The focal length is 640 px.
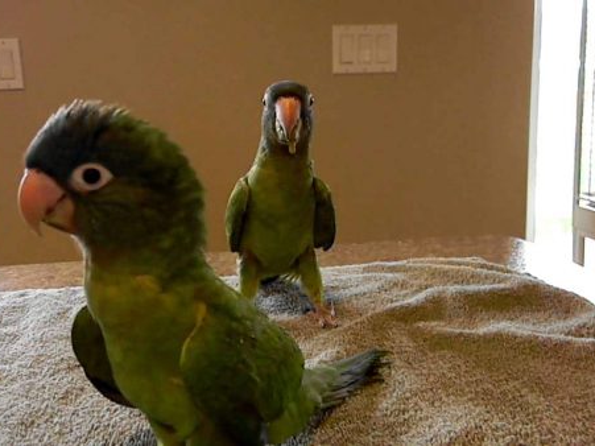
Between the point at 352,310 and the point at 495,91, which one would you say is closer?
the point at 352,310

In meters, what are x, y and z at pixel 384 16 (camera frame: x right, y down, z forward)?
(0.20, -0.47, 1.47)

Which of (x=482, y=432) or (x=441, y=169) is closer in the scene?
(x=482, y=432)

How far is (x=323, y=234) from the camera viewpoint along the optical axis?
0.88m

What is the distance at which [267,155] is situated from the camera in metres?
0.84

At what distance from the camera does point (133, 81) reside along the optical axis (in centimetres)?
144

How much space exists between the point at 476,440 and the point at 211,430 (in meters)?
0.24

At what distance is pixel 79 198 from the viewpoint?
1.31 ft

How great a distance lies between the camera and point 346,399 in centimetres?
63

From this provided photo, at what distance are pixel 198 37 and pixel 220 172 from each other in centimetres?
31

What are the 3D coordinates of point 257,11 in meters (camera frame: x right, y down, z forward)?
(-0.09, -0.47, 1.44)

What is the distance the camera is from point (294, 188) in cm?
83

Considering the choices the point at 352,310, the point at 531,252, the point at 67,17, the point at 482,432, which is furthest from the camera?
the point at 67,17

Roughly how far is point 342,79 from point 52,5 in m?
0.66

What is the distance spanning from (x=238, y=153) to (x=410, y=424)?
1007mm

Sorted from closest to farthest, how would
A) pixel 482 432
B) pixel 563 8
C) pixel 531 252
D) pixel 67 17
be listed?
1. pixel 482 432
2. pixel 531 252
3. pixel 67 17
4. pixel 563 8

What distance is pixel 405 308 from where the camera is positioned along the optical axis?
0.82 m

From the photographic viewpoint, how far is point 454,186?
5.21 ft

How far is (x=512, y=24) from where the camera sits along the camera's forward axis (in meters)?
1.52

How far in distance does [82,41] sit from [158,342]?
3.77ft

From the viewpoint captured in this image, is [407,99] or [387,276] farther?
[407,99]

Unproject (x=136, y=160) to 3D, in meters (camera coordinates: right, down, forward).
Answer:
(-0.10, -0.04, 0.40)

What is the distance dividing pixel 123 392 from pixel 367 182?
1159mm
